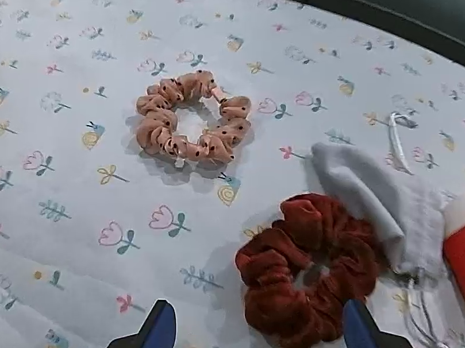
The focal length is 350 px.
Input: After rotating the image 180 degrees, would the dark red scrunchie located at (305,319) be shown higher than the tan scrunchie located at (155,135)?
[A] no [B] yes
Output: [B]
Input: When the tan scrunchie located at (155,135) is spotted before the dark red scrunchie located at (305,319) during a straight side-to-side glance across the photo, toward which side, left or right, is the glance moving?
[A] right [B] left
Output: [A]
Input: Is the tan scrunchie located at (155,135)'s pixel column index in the image higher than the dark red scrunchie located at (305,319)'s?
[A] no [B] yes
Output: [A]
